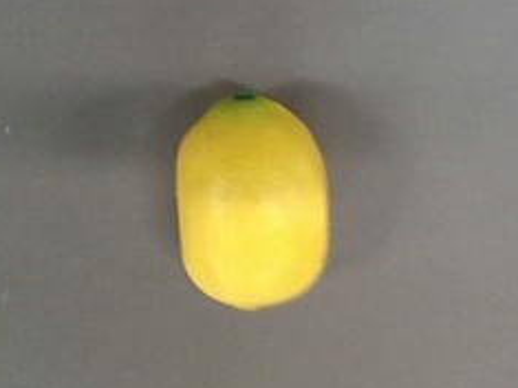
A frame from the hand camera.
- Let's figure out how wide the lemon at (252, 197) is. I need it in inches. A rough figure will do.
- 2in
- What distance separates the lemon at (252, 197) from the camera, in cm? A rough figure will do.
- 31cm
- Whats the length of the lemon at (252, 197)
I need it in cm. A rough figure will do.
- 9cm
